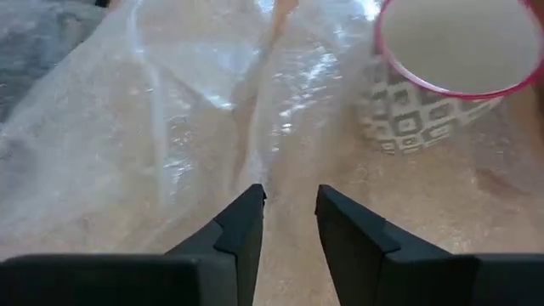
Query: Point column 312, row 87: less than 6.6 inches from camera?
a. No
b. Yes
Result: a
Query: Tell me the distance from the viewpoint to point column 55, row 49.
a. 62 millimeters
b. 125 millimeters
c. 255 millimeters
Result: c
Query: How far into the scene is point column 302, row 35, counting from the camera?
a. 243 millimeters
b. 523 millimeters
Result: a
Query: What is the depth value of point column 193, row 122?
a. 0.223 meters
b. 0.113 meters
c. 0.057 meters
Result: a
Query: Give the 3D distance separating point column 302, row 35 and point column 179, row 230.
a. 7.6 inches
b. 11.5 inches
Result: a
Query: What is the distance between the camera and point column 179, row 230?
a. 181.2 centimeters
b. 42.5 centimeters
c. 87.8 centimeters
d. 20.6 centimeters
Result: d
